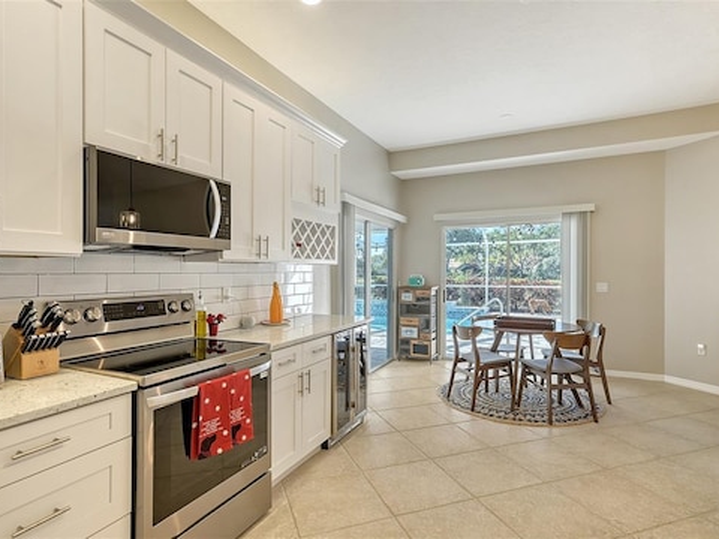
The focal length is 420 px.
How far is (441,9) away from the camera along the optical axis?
109 inches

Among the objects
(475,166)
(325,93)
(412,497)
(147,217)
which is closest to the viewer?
(147,217)

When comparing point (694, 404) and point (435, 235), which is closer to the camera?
point (694, 404)

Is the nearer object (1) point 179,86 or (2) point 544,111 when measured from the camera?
(1) point 179,86

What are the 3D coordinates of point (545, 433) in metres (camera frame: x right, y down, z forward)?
(1.54, 1.36, 3.47)

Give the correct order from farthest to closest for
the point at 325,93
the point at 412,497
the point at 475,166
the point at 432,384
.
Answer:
the point at 475,166
the point at 432,384
the point at 325,93
the point at 412,497

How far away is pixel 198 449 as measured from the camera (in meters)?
1.78

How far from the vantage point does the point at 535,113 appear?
4.62 m

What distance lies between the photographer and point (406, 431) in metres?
3.45

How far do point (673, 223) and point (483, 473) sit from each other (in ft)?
13.6

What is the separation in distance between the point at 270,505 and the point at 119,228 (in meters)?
1.65

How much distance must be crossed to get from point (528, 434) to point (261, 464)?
2.28m

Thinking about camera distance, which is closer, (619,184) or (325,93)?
(325,93)

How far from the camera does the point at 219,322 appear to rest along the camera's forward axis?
2.60 metres

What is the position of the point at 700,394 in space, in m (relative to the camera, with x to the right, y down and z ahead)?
(3.68, 1.36, 4.58)

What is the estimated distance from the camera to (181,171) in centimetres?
213

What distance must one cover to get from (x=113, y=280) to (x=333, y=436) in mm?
1855

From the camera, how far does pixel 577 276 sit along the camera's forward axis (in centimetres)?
543

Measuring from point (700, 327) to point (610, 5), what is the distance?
382cm

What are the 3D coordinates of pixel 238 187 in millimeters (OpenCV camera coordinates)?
(-764, -514, 2598)

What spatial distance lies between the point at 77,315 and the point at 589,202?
5.65 m

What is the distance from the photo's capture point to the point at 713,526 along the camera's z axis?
224 cm

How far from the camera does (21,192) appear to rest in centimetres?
150
